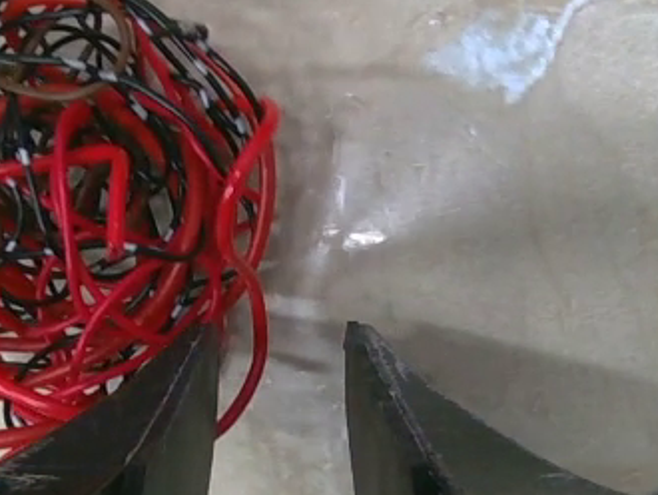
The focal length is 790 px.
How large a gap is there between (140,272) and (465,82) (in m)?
0.071

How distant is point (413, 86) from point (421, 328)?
48 mm

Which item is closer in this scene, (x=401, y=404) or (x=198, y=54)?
(x=401, y=404)

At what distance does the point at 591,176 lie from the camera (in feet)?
0.465

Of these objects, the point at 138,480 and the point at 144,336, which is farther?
the point at 144,336

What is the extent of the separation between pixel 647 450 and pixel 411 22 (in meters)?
0.090

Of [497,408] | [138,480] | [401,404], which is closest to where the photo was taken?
[138,480]

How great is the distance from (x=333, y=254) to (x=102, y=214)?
48 mm

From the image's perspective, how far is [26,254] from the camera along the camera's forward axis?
0.491 ft

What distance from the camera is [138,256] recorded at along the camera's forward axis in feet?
0.494

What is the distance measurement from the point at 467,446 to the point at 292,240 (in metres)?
0.088

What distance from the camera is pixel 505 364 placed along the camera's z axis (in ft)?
0.507

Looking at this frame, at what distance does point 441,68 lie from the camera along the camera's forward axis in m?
0.149

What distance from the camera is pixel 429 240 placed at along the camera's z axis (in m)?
0.156

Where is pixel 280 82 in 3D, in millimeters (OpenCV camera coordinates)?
(-10, -34, 164)

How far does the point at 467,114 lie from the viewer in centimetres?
14.9

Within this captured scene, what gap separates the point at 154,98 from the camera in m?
0.143

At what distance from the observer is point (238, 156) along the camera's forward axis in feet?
0.477

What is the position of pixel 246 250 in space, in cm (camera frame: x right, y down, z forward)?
(-1.8, 0.1, 16.9)

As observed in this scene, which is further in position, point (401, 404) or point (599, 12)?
point (599, 12)

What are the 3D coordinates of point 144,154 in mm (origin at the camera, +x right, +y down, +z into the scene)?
(-36, -18, 151)

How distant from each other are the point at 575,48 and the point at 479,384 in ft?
0.216

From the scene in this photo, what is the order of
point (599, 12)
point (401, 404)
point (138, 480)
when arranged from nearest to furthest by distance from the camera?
point (138, 480) → point (401, 404) → point (599, 12)
